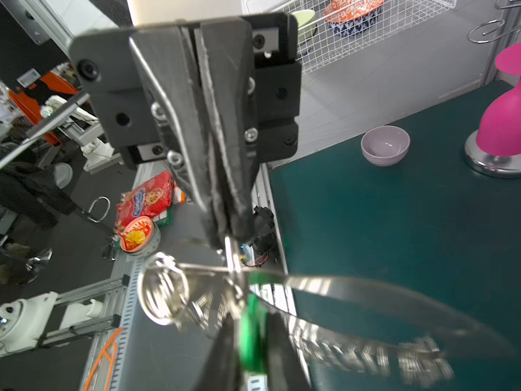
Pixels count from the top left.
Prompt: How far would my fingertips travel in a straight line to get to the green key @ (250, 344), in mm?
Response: 16 millimeters

